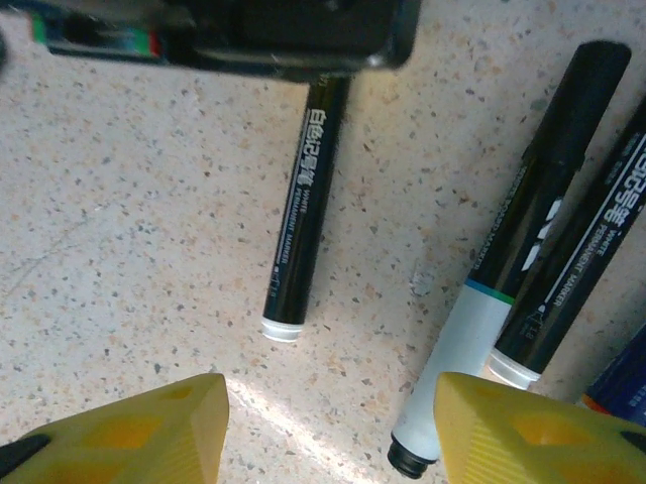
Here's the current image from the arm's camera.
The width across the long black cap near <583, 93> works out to 15mm.
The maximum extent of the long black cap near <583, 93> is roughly 38mm.
